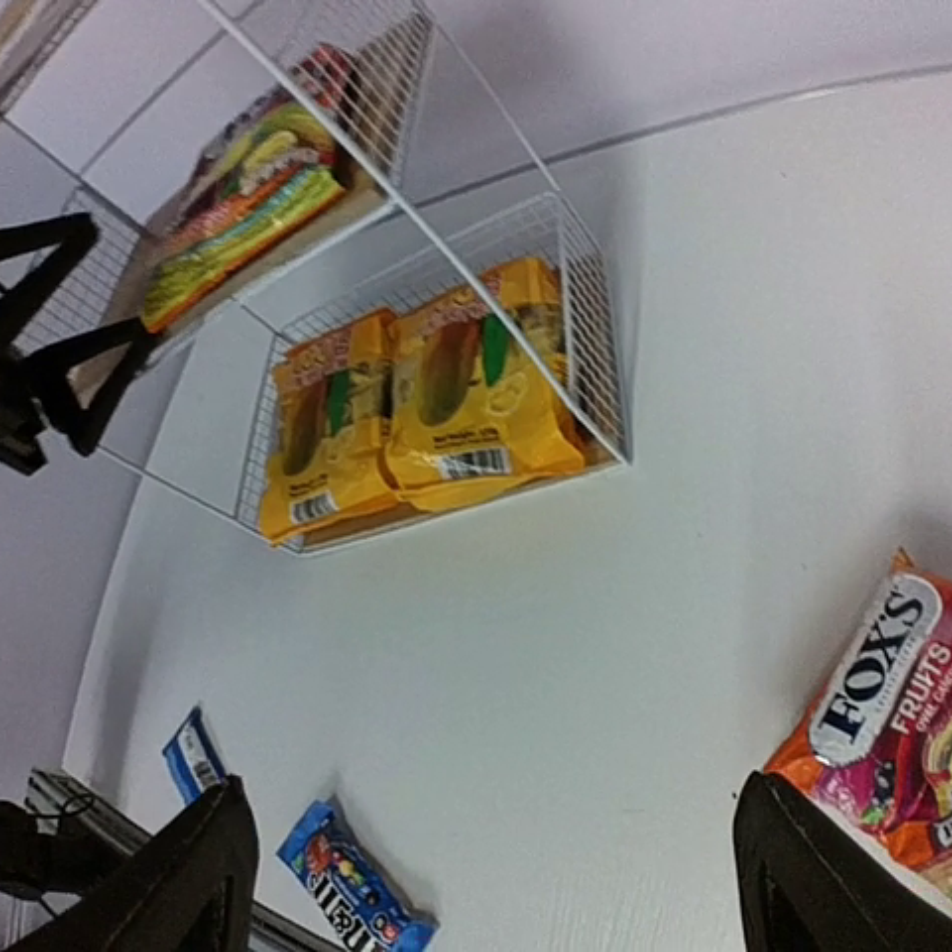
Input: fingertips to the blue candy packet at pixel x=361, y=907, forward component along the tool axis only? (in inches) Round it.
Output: 6 in in the pointing direction.
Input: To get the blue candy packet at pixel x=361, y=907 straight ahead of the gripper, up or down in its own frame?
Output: Move the gripper down.
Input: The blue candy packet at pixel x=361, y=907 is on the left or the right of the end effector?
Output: Left.
